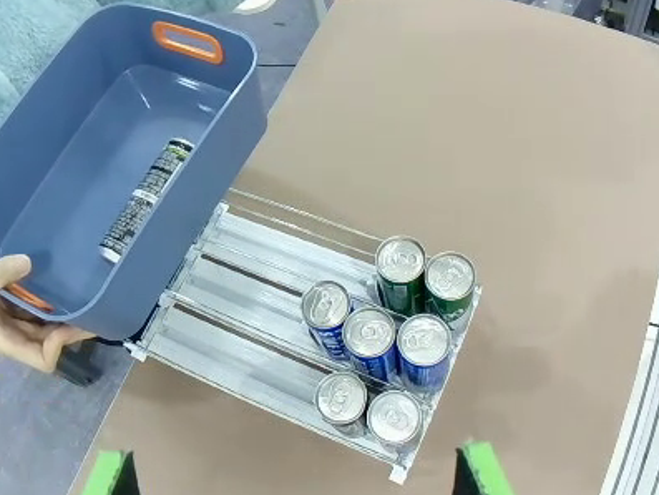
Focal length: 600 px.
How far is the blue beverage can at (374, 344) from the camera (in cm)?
57.5
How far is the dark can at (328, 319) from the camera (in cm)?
61.5
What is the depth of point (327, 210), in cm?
79.3
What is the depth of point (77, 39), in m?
0.529
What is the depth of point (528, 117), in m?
0.794
